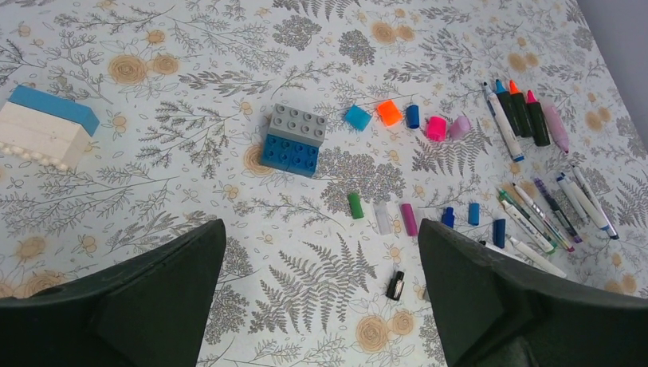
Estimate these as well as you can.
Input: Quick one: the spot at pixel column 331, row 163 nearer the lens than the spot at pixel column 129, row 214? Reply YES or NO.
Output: NO
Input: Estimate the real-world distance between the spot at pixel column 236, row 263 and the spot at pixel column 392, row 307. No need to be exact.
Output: ~19 centimeters
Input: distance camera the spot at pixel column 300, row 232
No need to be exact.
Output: ~40 centimeters
